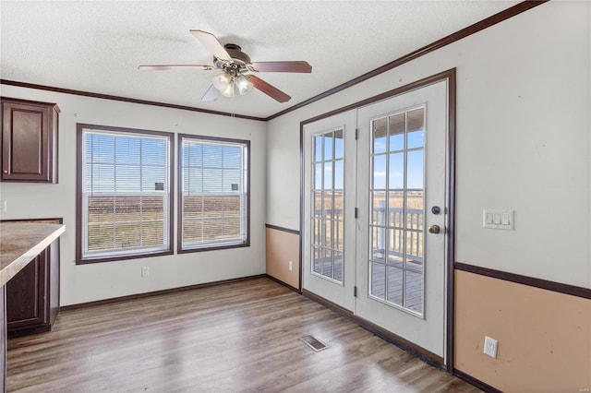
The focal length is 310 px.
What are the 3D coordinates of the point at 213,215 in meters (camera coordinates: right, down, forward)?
(-1.23, 0.28, 4.66)

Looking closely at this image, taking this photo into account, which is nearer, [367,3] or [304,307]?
[367,3]

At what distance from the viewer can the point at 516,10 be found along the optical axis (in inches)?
78.3

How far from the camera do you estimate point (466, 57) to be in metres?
2.29

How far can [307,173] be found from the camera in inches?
159

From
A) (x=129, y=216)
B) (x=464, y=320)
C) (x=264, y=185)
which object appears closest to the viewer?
(x=464, y=320)

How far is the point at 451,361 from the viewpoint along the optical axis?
92.6 inches

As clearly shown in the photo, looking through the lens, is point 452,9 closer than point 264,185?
Yes

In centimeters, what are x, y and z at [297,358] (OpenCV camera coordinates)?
(2, 133, 256)

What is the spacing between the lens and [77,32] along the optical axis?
91.4 inches

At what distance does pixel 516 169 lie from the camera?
6.60 feet

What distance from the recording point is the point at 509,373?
6.66 ft

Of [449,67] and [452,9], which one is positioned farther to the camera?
[449,67]

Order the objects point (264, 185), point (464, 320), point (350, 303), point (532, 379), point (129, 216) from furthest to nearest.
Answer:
point (264, 185) → point (129, 216) → point (350, 303) → point (464, 320) → point (532, 379)

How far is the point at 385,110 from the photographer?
9.61 ft

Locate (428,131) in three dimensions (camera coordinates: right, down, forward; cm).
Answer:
(109, -53, 255)

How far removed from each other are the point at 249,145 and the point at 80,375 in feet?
11.3

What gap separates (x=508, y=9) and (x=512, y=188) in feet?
3.81

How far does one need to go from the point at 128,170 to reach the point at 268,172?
1.97 meters

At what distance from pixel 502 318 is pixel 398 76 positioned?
209cm

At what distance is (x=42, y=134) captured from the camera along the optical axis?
3203 mm

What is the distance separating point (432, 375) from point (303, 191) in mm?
2437

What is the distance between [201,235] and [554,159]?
4.06 meters
